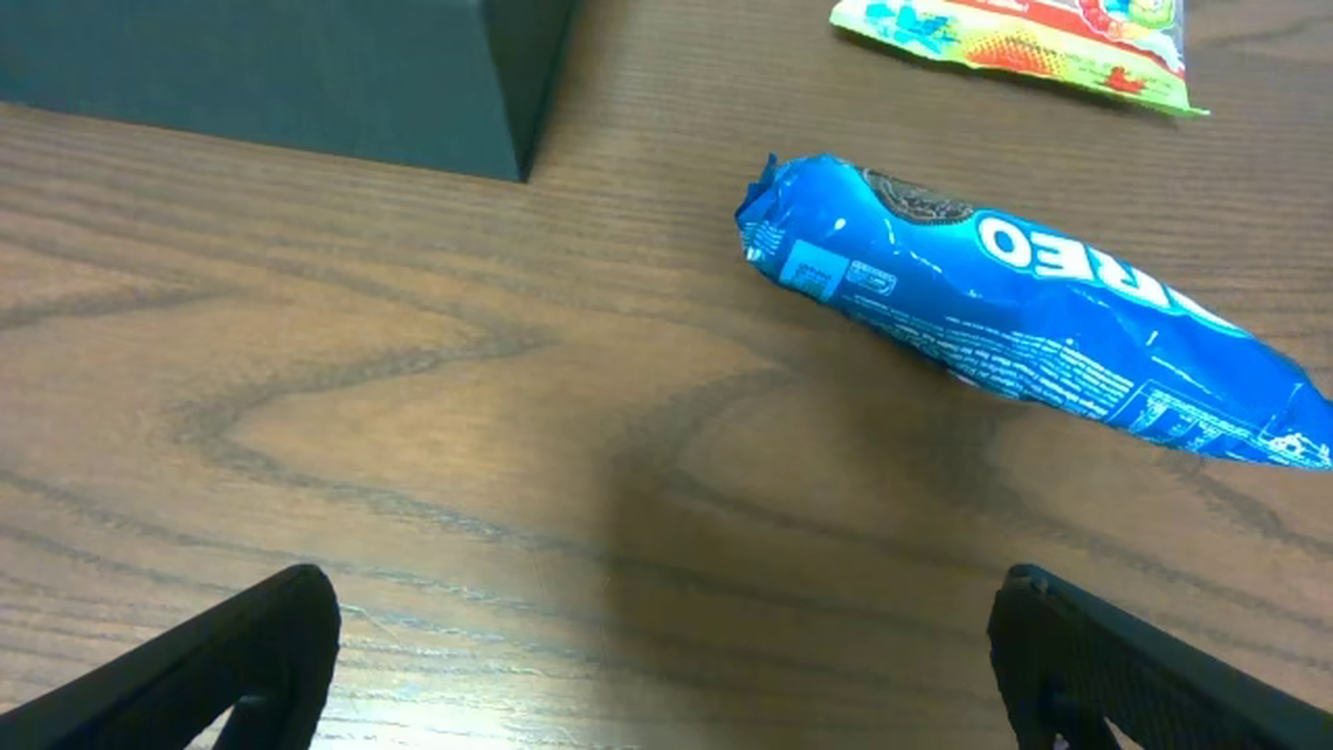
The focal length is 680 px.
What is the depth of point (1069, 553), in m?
0.204
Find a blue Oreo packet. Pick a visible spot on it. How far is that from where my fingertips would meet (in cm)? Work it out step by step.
Where the fingertips would meet: at (658, 620), depth ≈ 9.5 cm
Blue Oreo packet: at (1034, 313), depth ≈ 19.1 cm
Forward = object depth - fingertip depth = 19.1 - 9.5 = 9.6 cm
Right of the fingertips ≈ 10.6 cm
Down from the fingertips ≈ -5.1 cm
Straight-line distance = √(forward² + right² + down²) = √(9.6² + 10.6² + (-5.1)²) = 15.2 cm
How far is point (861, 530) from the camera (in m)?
0.204
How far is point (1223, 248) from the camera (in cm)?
24.7
